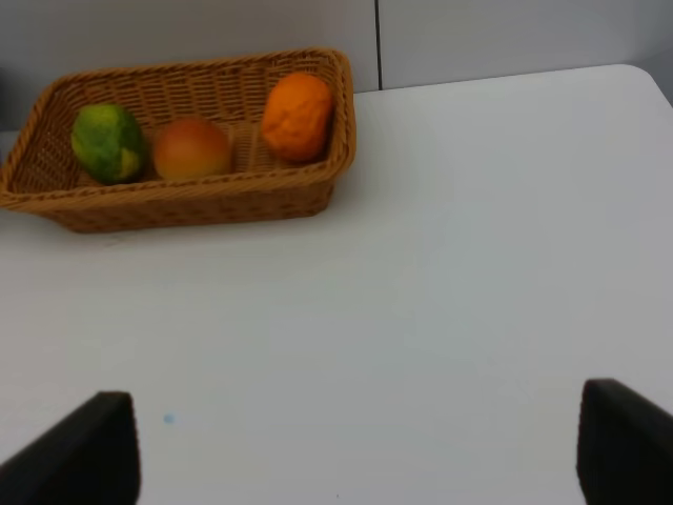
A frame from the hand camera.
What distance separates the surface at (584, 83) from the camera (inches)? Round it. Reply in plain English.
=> In camera coordinates, the surface at (584, 83) has a depth of 25 inches.
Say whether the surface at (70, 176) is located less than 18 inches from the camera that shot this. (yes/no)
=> no
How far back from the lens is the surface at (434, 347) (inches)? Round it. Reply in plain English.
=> Measured from the camera, the surface at (434, 347) is 17 inches away.
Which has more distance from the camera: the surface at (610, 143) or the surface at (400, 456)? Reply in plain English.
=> Comparing the surface at (610, 143) and the surface at (400, 456), the more distant object is the surface at (610, 143).
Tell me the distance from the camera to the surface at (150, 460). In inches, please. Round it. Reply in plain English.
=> The surface at (150, 460) lies at roughly 16 inches from the camera.
